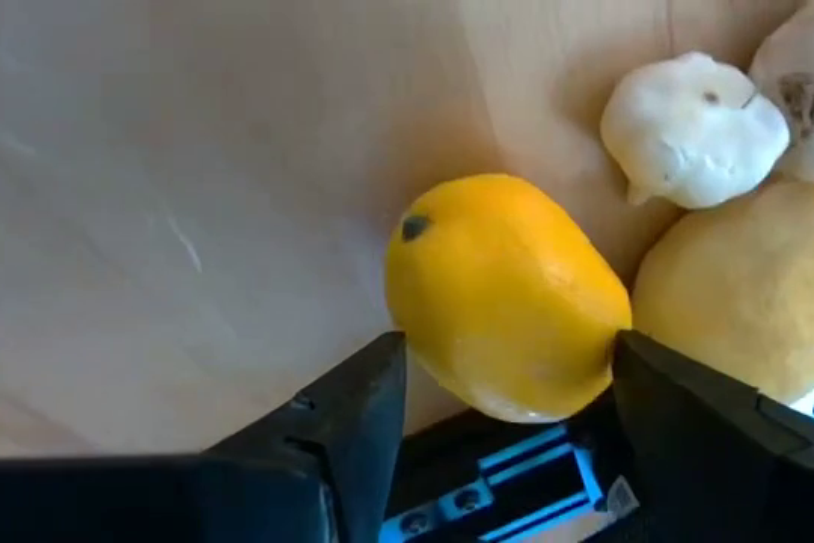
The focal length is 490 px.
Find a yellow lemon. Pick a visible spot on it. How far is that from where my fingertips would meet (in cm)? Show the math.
Where the fingertips would meet: at (508, 352), depth ≈ 10.9 cm
Yellow lemon: at (508, 300), depth ≈ 10.2 cm
Forward = object depth - fingertip depth = 10.2 - 10.9 = -0.7 cm
Right of the fingertips ≈ -0.1 cm
Down from the fingertips ≈ -1.2 cm
Straight-line distance = sqrt(forward^2 + right^2 + down^2) = sqrt((-0.7)^2 + (-0.1)^2 + (-1.2)^2) = 1.4 cm
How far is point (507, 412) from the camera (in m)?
0.113
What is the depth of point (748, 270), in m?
0.120
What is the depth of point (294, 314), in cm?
13.4
